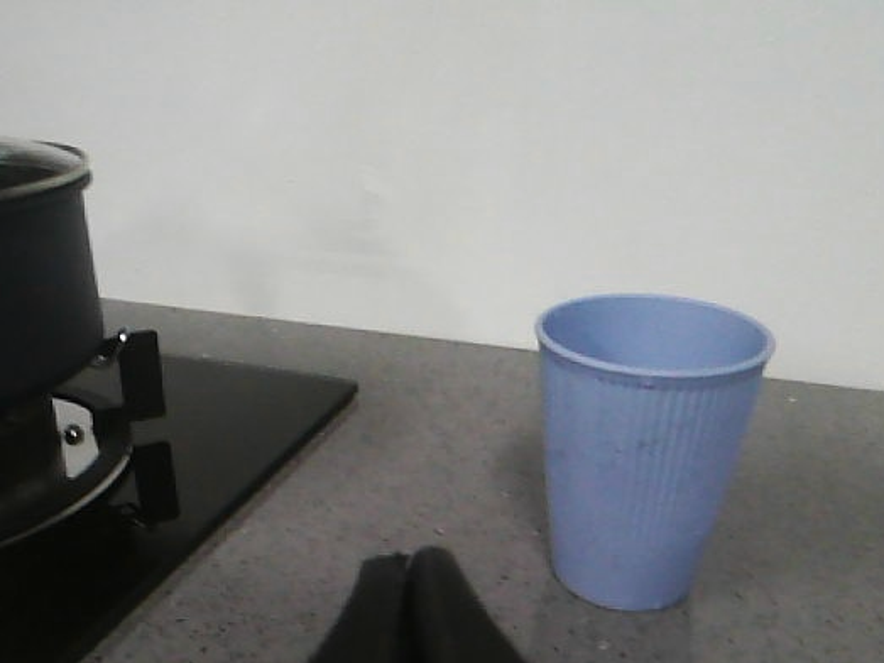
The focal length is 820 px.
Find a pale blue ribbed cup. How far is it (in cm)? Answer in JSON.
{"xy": [651, 379], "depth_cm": 26.2}
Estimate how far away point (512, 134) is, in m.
0.525
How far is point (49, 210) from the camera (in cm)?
33.8
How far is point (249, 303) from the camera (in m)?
0.642
